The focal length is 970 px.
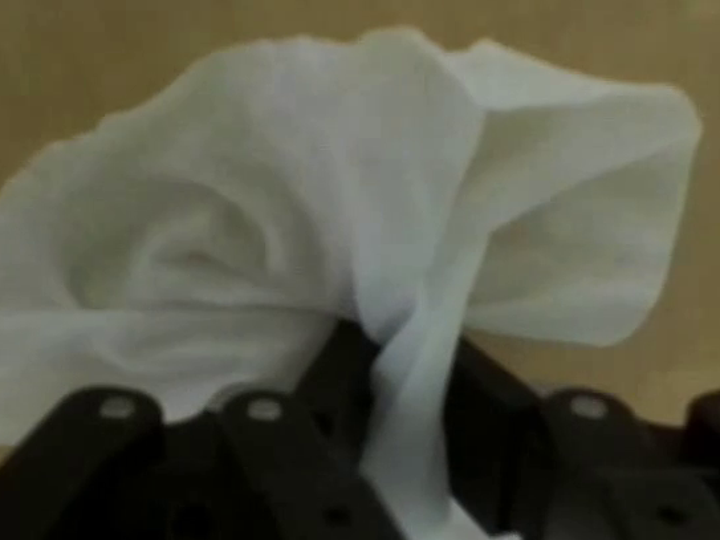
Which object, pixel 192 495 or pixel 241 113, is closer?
pixel 192 495

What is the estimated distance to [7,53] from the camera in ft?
0.450

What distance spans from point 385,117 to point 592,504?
6.5 cm

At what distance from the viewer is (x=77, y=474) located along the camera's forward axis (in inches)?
4.11

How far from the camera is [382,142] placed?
145mm

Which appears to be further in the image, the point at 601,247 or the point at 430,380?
the point at 601,247

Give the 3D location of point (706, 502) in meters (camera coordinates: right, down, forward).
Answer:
(0.034, 0.023, 0.103)

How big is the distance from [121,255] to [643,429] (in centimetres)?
8.0

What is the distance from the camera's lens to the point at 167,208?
5.91 inches

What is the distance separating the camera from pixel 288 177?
0.148 metres

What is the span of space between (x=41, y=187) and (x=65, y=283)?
1.6 cm

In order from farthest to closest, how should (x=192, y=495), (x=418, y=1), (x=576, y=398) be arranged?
(x=418, y=1) > (x=576, y=398) > (x=192, y=495)

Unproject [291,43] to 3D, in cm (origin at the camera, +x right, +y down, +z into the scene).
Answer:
(-1.0, -3.3, 14.3)

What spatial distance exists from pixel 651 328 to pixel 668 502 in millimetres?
97

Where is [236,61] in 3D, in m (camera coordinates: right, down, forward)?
(-0.018, -0.031, 0.142)

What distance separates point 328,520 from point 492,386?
45mm

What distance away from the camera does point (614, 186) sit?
6.31 inches

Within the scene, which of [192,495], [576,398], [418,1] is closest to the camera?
[192,495]

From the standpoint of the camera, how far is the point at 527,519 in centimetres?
11.7

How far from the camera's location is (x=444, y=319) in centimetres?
14.4

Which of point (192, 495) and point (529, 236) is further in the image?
point (529, 236)

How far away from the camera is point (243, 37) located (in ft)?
0.484

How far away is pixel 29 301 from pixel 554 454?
8.2cm
